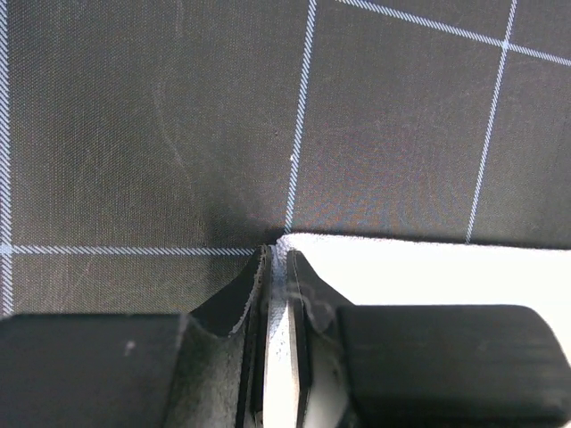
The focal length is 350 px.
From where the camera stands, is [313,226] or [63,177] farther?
[313,226]

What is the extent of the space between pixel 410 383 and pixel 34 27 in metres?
0.15

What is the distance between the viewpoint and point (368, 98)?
0.15 meters

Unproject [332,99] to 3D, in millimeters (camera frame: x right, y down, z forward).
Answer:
(20, -50, 150)

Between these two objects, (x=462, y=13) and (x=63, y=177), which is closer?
(x=63, y=177)

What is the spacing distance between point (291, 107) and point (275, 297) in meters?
0.08

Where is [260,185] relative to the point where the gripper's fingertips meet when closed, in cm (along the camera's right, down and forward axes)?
(-0.8, -3.1, -0.2)

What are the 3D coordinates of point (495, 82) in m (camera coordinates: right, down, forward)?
(0.106, -0.068, 0.175)

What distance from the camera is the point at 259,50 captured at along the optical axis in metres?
0.14

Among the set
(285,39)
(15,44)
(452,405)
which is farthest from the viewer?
(285,39)

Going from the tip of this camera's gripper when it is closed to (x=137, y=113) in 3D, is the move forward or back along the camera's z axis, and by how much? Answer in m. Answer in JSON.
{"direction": "back", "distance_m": 0.022}

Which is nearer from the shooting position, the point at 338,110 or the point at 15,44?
the point at 15,44

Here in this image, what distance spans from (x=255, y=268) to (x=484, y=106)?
145 mm

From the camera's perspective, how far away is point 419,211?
6.90 inches

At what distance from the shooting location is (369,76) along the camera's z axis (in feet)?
0.50

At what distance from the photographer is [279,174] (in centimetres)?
14.9

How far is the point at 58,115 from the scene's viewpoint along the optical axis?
12.0 cm

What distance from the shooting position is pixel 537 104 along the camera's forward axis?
0.612 feet

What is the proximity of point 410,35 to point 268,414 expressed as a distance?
0.19 meters

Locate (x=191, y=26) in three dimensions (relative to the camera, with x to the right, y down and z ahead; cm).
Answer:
(-3.5, -7.0, 12.8)

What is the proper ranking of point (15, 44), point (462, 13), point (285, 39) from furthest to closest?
point (462, 13) → point (285, 39) → point (15, 44)

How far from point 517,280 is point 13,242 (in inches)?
9.70

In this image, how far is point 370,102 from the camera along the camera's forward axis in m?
0.16

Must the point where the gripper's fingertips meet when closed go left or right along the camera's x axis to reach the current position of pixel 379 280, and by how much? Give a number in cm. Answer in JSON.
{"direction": "right", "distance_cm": 4.9}

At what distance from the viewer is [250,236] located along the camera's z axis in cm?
15.0

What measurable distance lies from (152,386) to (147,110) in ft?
0.39

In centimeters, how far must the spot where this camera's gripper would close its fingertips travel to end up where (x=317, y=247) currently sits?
2.0
